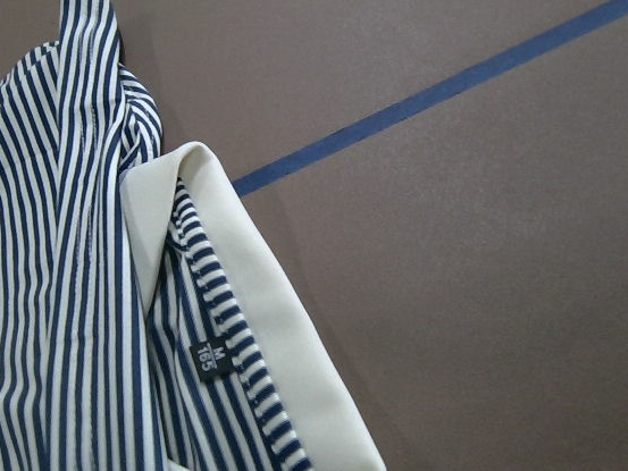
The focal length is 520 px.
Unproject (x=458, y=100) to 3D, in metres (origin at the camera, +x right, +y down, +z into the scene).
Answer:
(0.062, -0.058, 0.225)

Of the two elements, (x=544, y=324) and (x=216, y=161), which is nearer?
(x=544, y=324)

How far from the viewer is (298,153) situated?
0.237 meters

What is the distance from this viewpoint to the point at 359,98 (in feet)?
0.791

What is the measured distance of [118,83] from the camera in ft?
0.870

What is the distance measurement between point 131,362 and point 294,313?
0.064m

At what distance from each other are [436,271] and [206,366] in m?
0.092

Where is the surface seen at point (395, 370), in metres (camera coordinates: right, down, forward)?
(0.029, 0.047, 0.184)

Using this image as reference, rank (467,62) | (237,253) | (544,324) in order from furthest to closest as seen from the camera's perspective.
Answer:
(467,62), (237,253), (544,324)

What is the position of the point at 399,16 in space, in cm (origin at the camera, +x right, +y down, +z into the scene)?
(4.1, -10.7, 25.6)

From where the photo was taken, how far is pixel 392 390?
0.181 m

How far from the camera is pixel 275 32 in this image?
0.276 m

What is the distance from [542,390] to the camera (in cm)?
16.8

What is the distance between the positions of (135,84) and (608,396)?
0.251m

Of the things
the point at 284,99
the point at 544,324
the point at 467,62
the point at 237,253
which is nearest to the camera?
the point at 544,324

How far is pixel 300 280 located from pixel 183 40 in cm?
16.9

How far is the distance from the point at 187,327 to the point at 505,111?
0.154 m

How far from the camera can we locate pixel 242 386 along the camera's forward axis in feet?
0.612

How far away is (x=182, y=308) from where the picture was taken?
206mm

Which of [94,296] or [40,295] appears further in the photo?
[40,295]

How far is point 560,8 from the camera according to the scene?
0.757 ft

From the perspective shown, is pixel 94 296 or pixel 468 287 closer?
pixel 468 287

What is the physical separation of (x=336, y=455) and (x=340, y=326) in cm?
4.5
